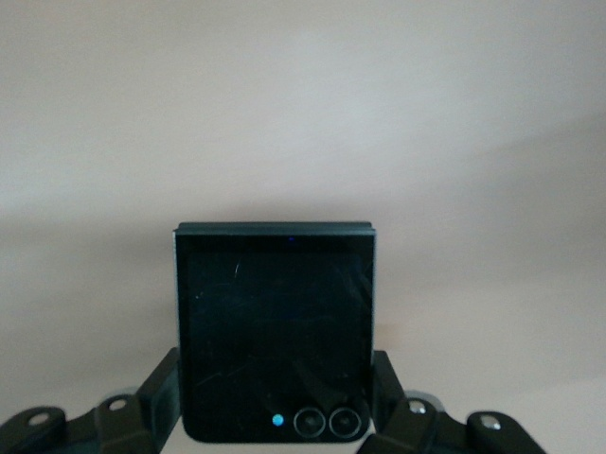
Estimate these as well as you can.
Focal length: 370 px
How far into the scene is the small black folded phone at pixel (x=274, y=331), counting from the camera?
I'd estimate 13.9 centimetres.
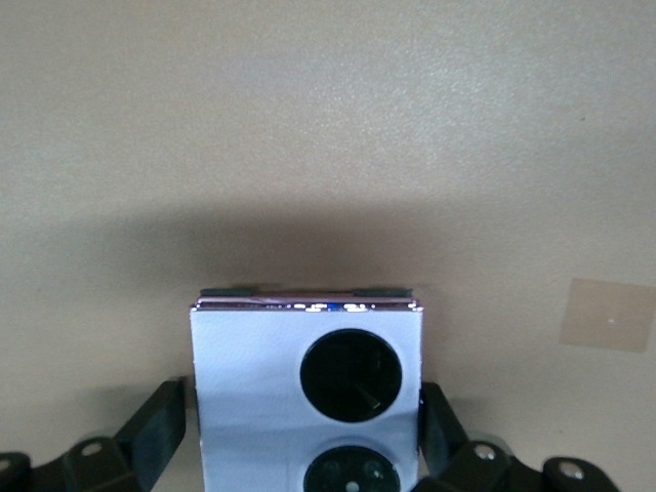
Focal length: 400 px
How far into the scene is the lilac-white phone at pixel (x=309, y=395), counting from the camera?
I'd estimate 12.6 centimetres.
